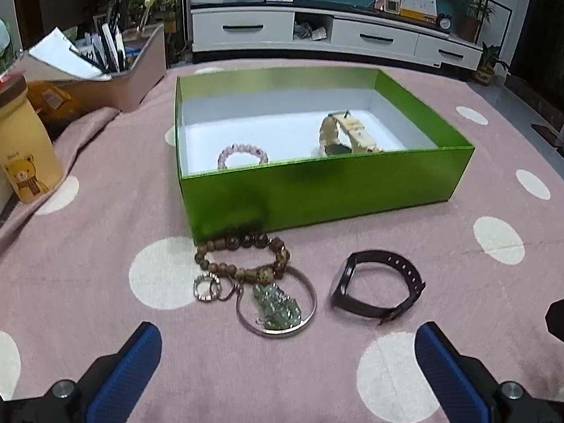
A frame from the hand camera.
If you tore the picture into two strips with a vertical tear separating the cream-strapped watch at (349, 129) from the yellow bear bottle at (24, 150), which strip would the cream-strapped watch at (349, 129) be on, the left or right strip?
Right.
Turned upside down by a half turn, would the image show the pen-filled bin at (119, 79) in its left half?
No.
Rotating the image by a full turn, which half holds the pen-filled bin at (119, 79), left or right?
Left.
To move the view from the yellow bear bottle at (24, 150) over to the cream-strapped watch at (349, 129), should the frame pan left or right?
Right.
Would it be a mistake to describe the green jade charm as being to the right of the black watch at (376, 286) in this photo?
Yes.
